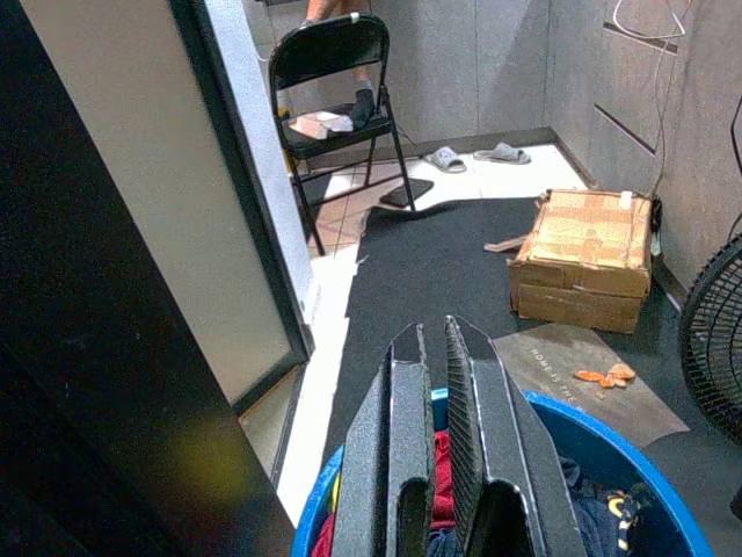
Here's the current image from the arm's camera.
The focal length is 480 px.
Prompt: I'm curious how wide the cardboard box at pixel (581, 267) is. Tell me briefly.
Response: Something like 311 mm.

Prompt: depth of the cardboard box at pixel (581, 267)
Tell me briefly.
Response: Roughly 1104 mm.

